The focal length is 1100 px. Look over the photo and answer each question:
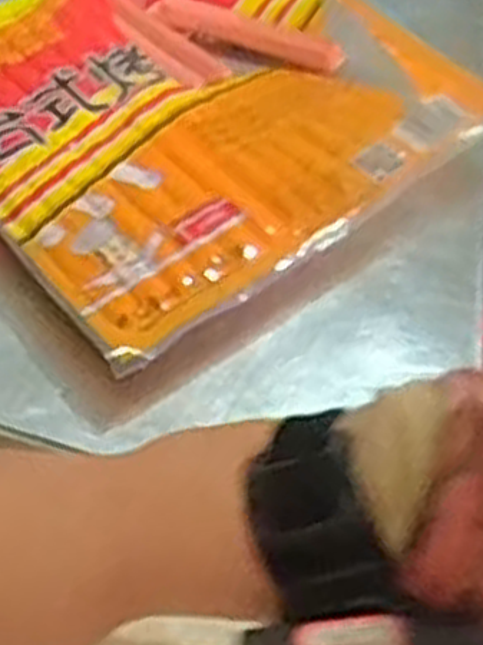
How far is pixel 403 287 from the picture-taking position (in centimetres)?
60.6

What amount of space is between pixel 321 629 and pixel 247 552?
0.106 ft

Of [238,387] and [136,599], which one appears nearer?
[136,599]

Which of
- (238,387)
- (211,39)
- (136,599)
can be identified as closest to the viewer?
(136,599)

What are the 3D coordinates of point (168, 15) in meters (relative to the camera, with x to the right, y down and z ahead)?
(-0.047, -0.200, 0.697)

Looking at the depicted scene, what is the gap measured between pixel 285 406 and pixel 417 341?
0.271 feet

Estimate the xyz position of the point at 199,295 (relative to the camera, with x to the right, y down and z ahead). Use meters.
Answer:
(-0.021, -0.014, 0.559)

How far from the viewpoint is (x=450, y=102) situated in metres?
0.63

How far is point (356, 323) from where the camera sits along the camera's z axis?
1.953 feet

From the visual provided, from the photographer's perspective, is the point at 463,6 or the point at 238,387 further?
the point at 463,6

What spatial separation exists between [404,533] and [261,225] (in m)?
0.29

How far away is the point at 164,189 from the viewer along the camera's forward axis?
0.59 m

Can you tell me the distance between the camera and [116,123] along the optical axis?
0.62 m

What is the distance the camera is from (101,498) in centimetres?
35.8

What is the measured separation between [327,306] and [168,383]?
0.10 m

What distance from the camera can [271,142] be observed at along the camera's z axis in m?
0.63

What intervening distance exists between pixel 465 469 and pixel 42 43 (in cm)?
44.0

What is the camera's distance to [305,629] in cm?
32.0

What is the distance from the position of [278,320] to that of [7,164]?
6.78 inches

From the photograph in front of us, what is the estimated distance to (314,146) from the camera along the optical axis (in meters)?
0.62

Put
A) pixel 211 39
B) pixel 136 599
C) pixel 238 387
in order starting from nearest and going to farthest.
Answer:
pixel 136 599
pixel 238 387
pixel 211 39

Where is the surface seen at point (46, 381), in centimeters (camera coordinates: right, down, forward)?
(-9.9, 3.0, 55.5)

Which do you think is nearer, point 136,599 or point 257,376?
point 136,599
